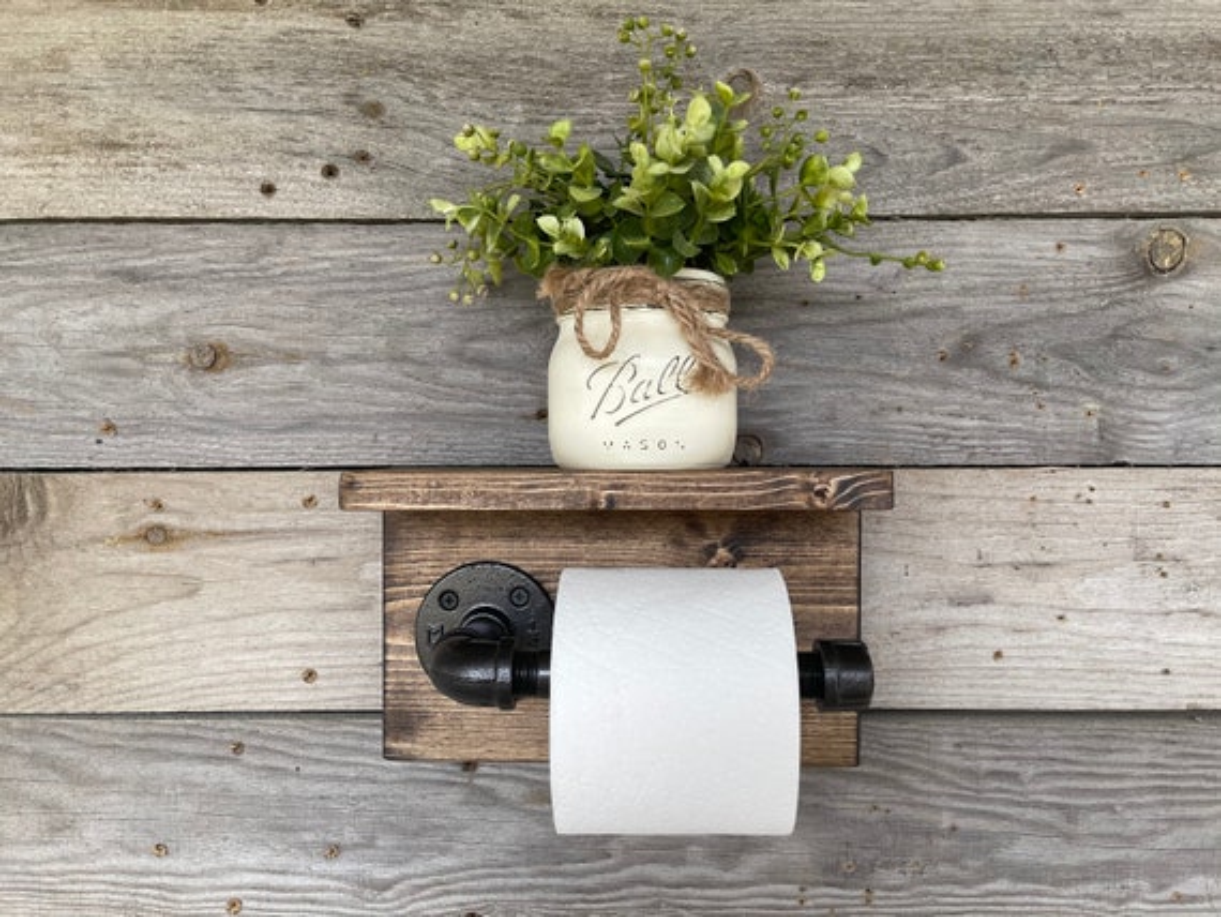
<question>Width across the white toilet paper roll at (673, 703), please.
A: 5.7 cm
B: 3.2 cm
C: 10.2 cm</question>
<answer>C: 10.2 cm</answer>
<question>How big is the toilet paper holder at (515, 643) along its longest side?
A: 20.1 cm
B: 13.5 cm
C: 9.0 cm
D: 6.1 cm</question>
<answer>A: 20.1 cm</answer>
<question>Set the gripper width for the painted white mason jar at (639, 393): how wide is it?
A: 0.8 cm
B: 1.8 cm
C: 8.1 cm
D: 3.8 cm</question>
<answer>C: 8.1 cm</answer>
